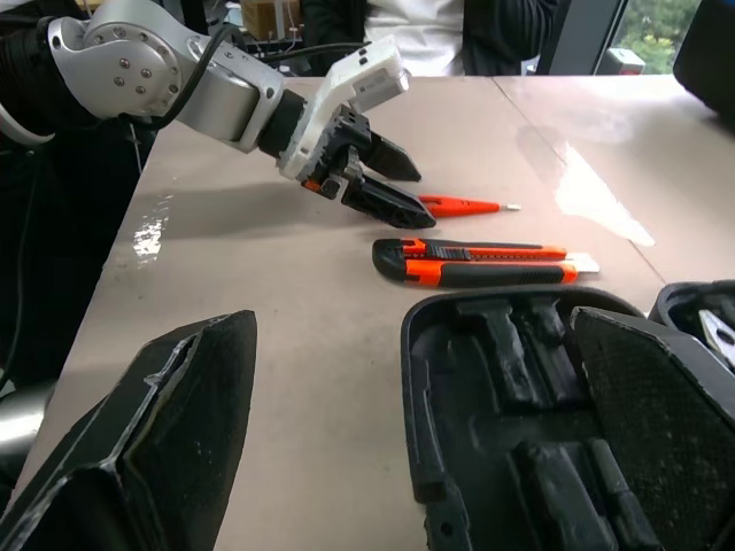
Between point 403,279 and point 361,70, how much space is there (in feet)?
0.448

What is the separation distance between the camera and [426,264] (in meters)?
0.292

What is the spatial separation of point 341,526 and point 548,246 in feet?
0.738

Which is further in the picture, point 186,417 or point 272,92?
point 272,92

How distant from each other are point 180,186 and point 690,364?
1.261 ft

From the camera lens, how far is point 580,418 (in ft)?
0.735

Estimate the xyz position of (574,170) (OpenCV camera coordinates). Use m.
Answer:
(0.195, -0.098, 0.408)

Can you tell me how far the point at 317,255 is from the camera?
1.055 ft

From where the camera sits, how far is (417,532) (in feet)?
0.648

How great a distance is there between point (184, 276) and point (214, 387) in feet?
0.818

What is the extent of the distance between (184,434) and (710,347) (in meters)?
0.277

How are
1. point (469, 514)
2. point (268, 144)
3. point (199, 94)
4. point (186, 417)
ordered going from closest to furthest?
point (186, 417) → point (469, 514) → point (199, 94) → point (268, 144)

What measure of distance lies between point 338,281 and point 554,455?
0.537ft

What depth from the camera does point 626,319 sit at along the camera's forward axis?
85 millimetres

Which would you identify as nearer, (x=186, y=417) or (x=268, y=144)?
(x=186, y=417)

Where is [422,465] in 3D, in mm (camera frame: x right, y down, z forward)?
(26, 81, 193)

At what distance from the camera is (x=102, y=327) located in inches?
10.82

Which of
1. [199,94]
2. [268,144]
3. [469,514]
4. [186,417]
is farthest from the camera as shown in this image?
[268,144]

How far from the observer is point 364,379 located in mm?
252

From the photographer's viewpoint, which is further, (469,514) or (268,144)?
(268,144)

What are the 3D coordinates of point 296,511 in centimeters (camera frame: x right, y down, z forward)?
(-2.9, 10.5, 20.3)

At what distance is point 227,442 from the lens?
80 mm

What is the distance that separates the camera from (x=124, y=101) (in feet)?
0.930
